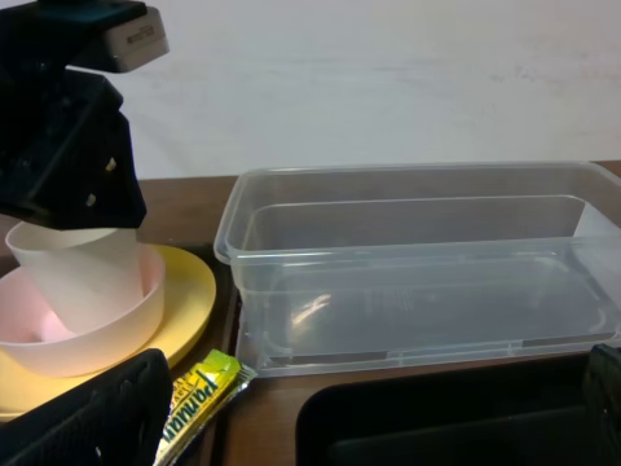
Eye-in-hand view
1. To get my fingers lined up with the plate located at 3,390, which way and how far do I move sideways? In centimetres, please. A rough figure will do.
My estimate is 24 centimetres left.
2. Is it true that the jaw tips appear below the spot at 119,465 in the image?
No.
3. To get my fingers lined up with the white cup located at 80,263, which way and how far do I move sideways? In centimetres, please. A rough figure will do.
My estimate is 19 centimetres left.
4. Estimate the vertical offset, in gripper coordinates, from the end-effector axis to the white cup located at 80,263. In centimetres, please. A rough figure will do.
It's 6 centimetres down in the gripper's frame.
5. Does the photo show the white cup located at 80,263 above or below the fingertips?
In the photo, the white cup located at 80,263 is above the fingertips.
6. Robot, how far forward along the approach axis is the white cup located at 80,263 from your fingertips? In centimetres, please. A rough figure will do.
17 centimetres along the approach axis.
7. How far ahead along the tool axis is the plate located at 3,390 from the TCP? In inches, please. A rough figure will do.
5 inches.
